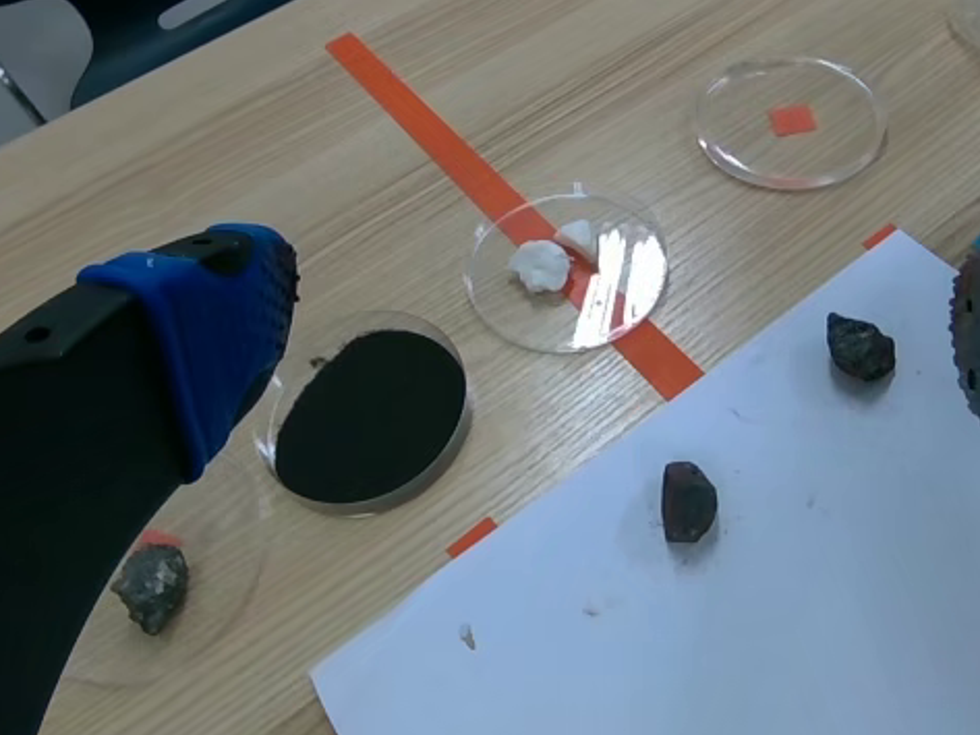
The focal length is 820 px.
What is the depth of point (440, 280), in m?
0.358
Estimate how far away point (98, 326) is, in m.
0.078
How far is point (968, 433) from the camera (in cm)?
28.9
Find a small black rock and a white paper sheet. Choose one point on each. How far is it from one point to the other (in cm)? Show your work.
Small black rock: at (862, 348), depth ~ 29.7 cm
White paper sheet: at (889, 586), depth ~ 26.3 cm
Gap in the image plane ~ 7.4 cm
Depth gap = 29.7 - 26.3 = 3.4 cm
Distance = sqrt(gap in the image plane**2 + depth gap**2) = sqrt(7.4**2 + 3.4**2) = 8.1 cm
